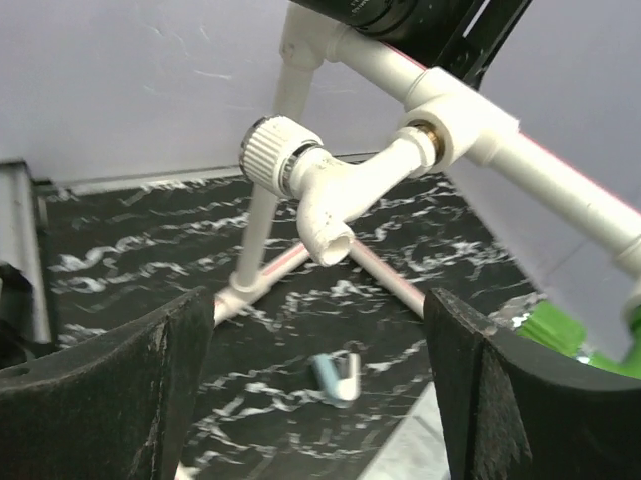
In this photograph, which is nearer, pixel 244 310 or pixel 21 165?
pixel 244 310

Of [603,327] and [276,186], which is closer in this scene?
[276,186]

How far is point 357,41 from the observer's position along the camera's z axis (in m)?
0.274

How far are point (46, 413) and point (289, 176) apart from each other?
0.153m

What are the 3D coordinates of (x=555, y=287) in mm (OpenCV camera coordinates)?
(407, 82, 729)

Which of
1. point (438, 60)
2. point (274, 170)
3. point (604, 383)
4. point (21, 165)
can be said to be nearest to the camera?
point (604, 383)

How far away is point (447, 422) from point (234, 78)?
2.133ft

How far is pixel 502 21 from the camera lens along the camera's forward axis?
267mm

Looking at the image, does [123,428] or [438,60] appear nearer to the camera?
[123,428]

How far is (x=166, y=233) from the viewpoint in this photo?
62.3cm

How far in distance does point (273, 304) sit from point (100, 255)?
0.233 metres

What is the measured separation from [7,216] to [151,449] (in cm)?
61.2

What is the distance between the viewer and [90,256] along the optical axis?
22.49 inches

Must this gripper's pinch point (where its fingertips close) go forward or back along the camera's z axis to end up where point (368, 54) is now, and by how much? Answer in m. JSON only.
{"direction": "forward", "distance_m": 0.121}

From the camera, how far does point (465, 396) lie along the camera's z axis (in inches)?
3.93

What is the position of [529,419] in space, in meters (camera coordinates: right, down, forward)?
(0.033, 0.028, 0.066)

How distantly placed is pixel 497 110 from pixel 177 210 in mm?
516

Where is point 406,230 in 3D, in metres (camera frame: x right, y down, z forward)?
(0.149, -0.016, 0.748)

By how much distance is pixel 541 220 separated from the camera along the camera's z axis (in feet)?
2.411

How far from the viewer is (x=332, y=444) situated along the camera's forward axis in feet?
1.603

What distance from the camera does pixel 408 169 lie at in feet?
0.726

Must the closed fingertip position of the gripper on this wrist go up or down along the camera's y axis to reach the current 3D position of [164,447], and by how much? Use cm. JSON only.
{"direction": "down", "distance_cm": 3.2}

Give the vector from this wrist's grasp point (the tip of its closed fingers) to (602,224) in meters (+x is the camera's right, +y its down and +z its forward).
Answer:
(0.152, -0.028, 0.076)

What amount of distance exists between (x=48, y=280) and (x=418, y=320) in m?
0.487

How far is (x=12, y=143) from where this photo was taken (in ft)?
1.996

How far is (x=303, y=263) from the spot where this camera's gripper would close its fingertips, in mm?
497

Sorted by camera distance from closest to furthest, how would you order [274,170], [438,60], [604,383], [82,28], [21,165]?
[604,383] → [274,170] → [438,60] → [82,28] → [21,165]
